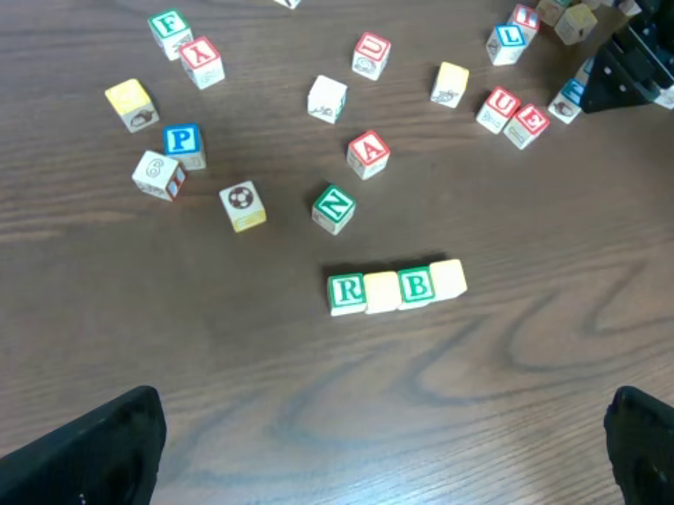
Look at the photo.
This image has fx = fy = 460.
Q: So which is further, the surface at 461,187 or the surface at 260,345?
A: the surface at 461,187
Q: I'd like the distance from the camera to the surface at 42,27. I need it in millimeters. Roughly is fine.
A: 486 mm
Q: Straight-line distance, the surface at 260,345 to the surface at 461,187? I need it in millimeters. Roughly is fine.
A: 253 mm
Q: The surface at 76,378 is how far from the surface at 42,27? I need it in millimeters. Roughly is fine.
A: 353 mm
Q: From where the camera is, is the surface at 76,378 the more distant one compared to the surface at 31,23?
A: no
